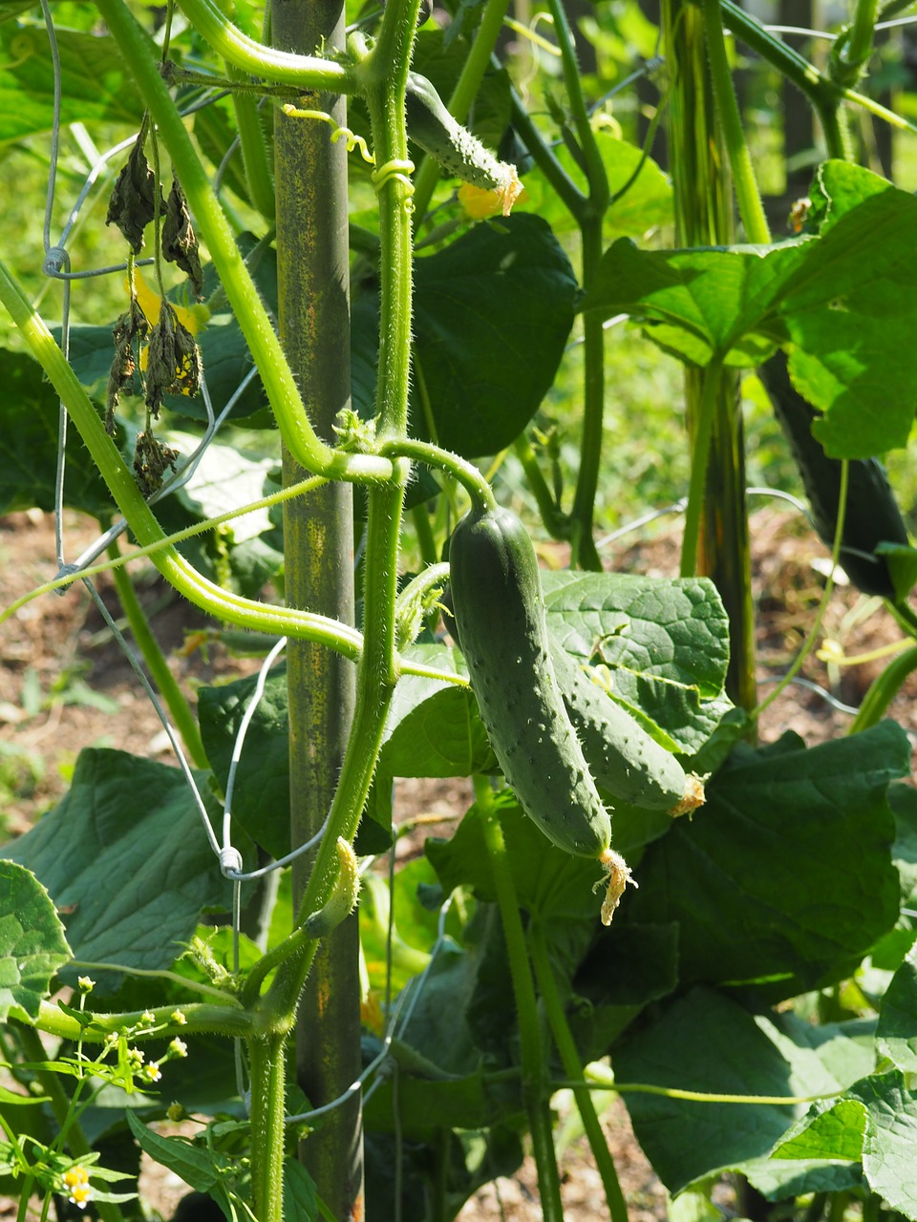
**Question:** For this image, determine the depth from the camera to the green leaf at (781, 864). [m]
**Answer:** 0.840 meters

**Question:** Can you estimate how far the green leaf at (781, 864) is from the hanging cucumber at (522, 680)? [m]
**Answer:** 0.289 meters

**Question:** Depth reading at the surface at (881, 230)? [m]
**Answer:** 0.786 meters

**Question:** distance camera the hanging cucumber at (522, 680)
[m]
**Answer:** 0.593 meters

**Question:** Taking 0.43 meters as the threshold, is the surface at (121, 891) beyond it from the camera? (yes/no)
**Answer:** yes

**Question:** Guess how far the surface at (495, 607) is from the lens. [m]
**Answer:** 0.596 meters

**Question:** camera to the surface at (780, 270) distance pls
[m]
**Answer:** 0.799 meters

